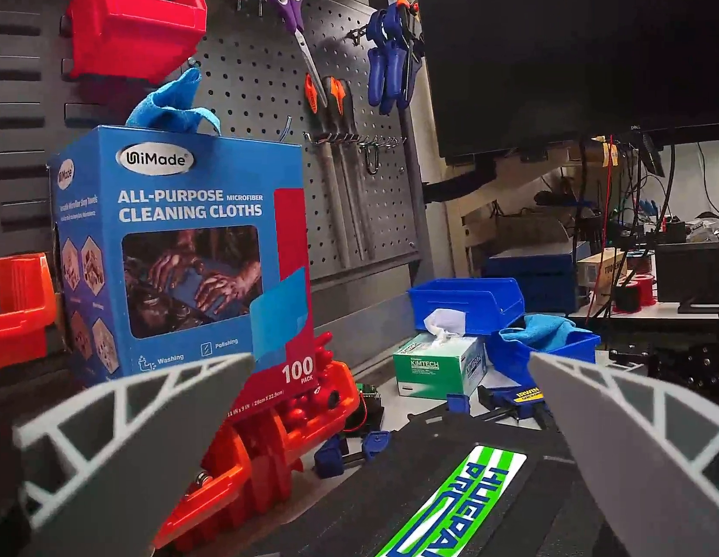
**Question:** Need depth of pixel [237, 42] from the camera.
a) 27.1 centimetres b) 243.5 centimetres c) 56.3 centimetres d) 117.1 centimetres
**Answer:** c)

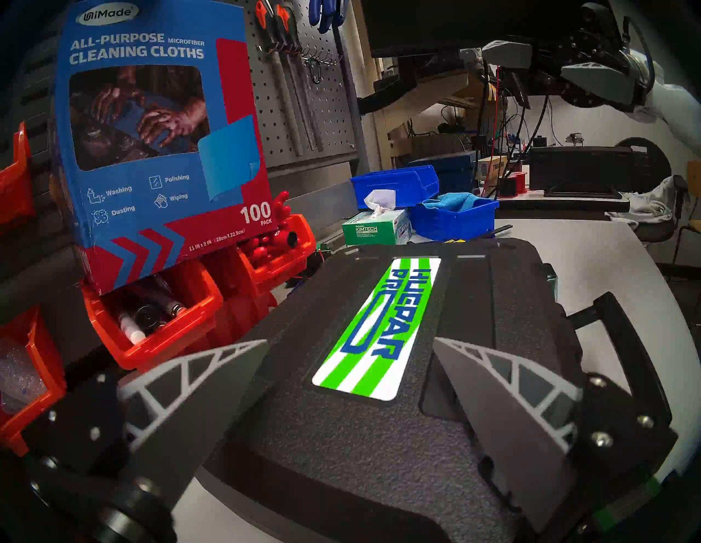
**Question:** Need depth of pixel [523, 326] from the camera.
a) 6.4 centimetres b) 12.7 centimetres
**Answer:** b)

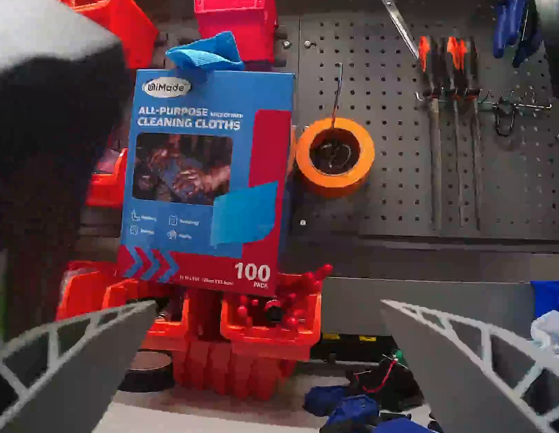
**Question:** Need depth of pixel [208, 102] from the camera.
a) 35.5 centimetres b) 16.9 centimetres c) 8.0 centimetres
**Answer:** a)

